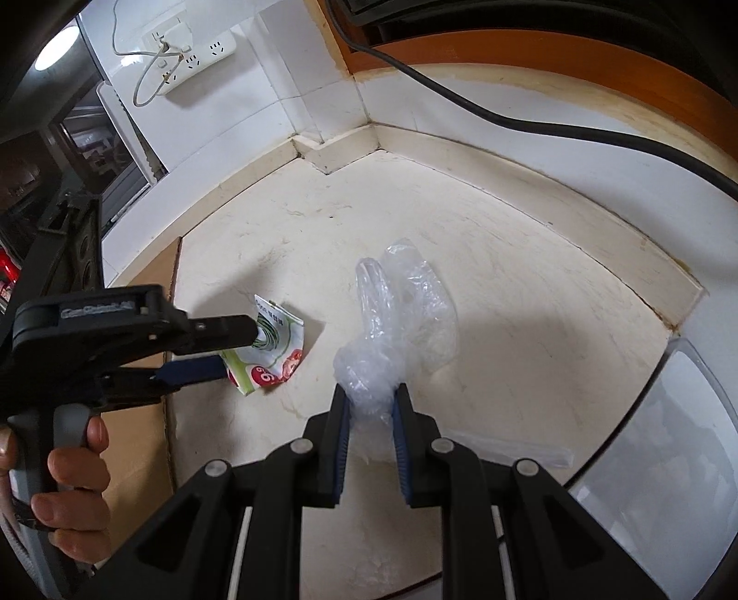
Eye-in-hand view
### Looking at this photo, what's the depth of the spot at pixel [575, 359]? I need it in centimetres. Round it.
12 centimetres or so.

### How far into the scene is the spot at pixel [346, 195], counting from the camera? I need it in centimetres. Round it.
28 centimetres from the camera.

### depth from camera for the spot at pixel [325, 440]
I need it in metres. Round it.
It's roughly 0.08 metres from the lens.

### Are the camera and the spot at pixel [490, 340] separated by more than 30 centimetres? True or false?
false

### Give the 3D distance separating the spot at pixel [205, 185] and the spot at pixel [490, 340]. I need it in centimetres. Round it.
About 49 centimetres.

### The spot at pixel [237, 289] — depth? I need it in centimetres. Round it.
Approximately 24 centimetres.

